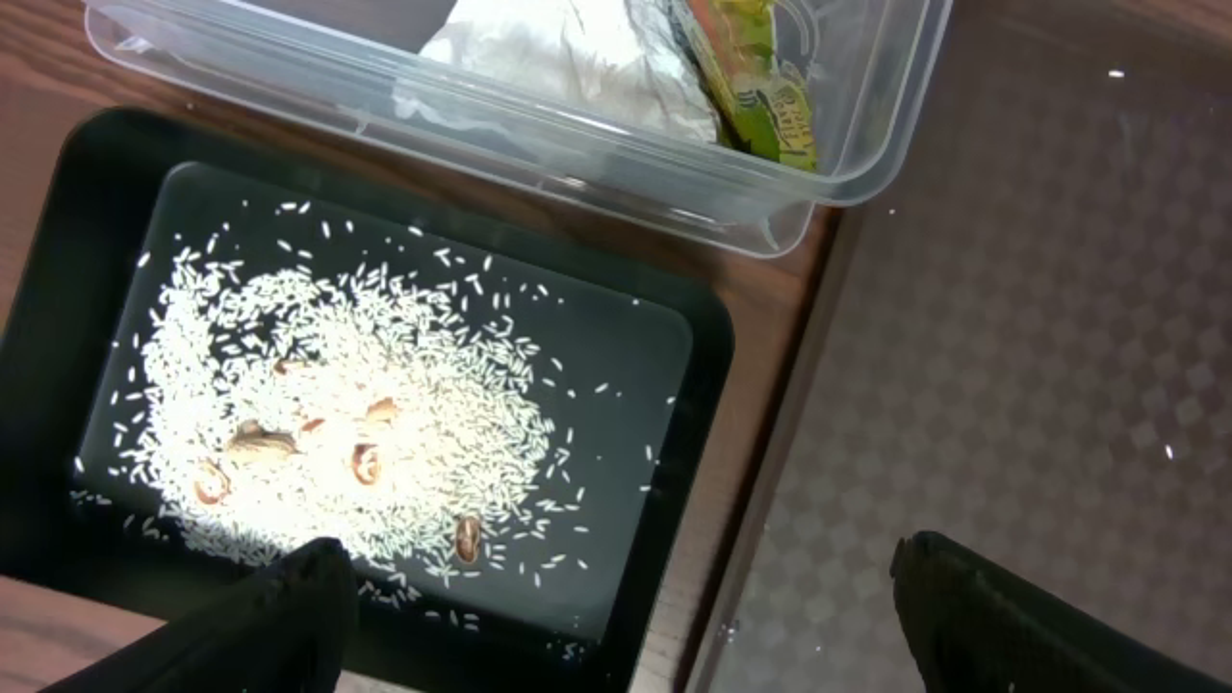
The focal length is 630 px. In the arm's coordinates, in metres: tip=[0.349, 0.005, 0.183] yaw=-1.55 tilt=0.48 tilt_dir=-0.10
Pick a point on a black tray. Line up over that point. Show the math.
Black tray: at (156, 179)
Going straight down, the gripper lands at: (591, 430)
Gap right in the image ≈ -0.194 m
Gap up in the image ≈ 0.111 m
Image right, in the arm's axes = (cos(yaw), sin(yaw)) = (cos(-1.55), sin(-1.55)) = (0.021, -1.000)
Image up, in the arm's axes = (-sin(yaw), cos(yaw)) = (1.000, 0.021)
Move = gap right × image right + gap up × image up = -0.194 × (0.021, -1.000) + 0.111 × (1.000, 0.021) = (0.107, 0.196) m
New position = tip + move = (0.349, 0.005) + (0.107, 0.196) = (0.456, 0.201) m
Distance to move = √(0.107² + 0.196²) = 0.223 m
Lined up already (within 0.02 m)? 0.223 ≥ 0.02, so no
